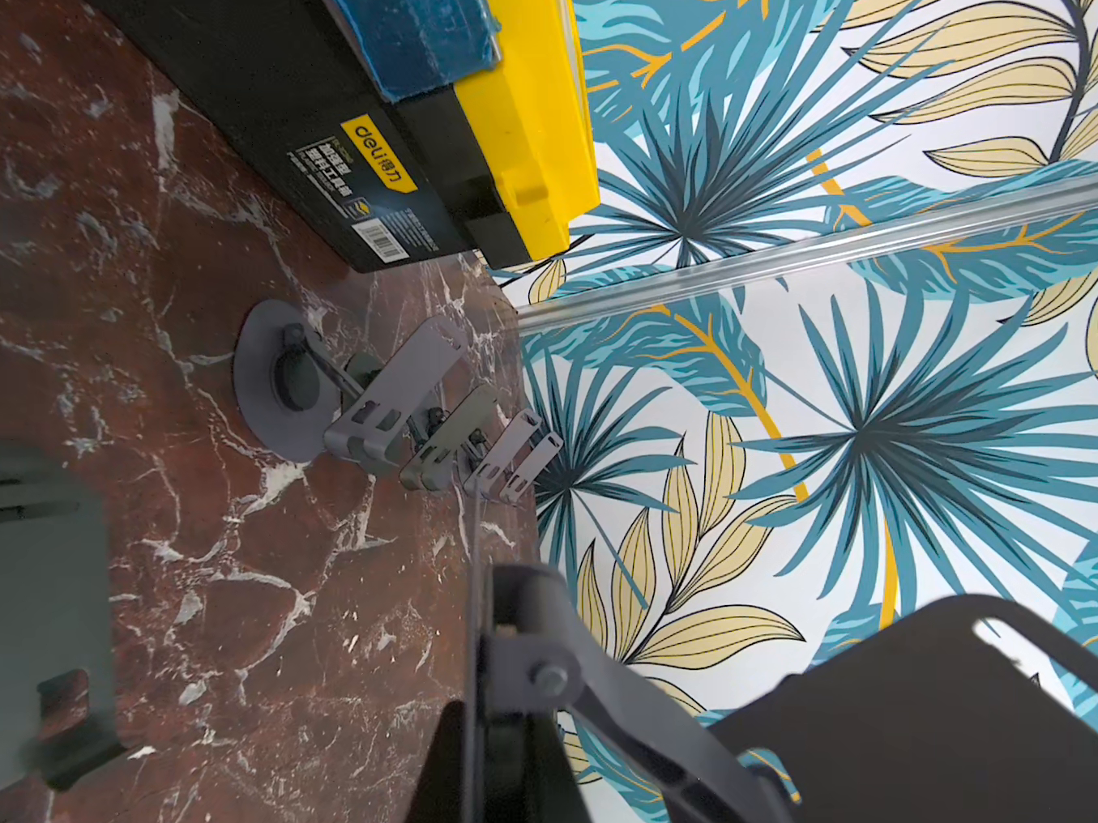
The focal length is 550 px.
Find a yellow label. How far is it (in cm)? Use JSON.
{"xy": [363, 132], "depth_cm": 27.8}
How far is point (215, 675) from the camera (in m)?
0.237
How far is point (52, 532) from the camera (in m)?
0.165
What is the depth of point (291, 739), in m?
0.273
